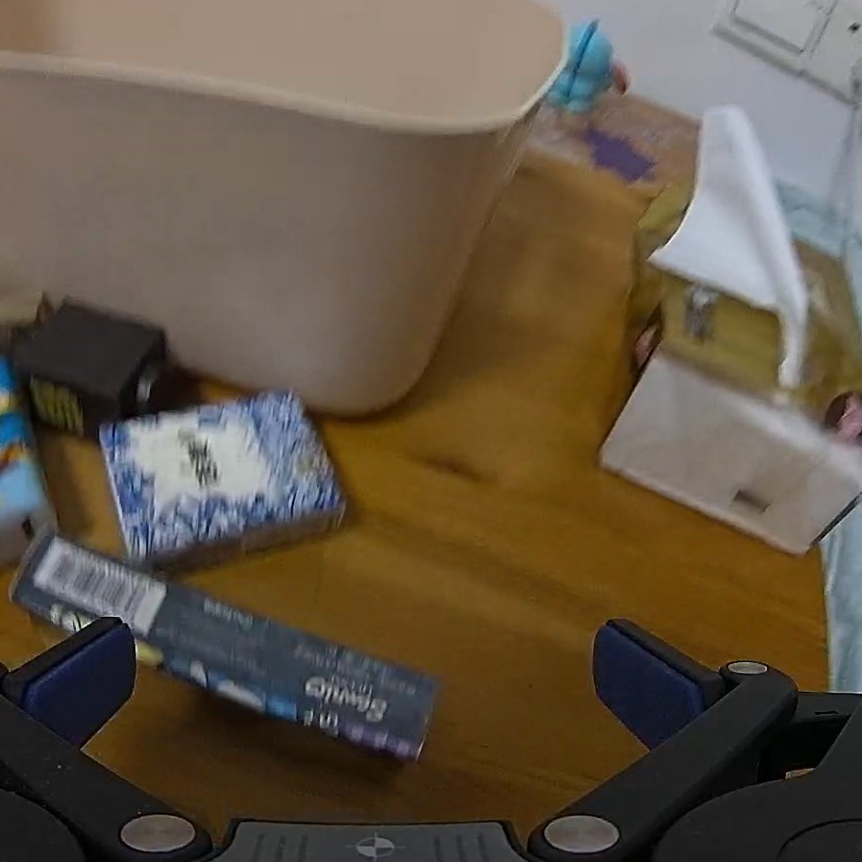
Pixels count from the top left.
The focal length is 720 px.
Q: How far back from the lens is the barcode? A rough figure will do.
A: approx. 0.17 m
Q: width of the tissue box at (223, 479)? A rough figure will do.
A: approx. 0.06 m
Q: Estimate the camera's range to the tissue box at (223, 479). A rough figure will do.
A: approx. 0.20 m
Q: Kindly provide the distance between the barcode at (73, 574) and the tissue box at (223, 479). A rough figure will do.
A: approx. 0.05 m
